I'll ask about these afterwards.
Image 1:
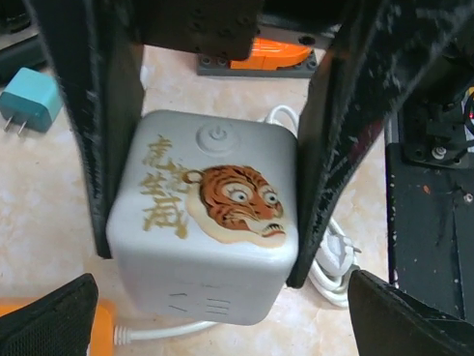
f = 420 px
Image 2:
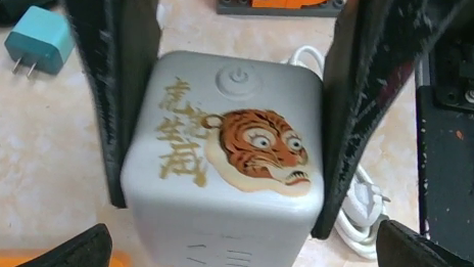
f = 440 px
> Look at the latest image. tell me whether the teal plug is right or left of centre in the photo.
left
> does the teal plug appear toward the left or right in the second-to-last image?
left
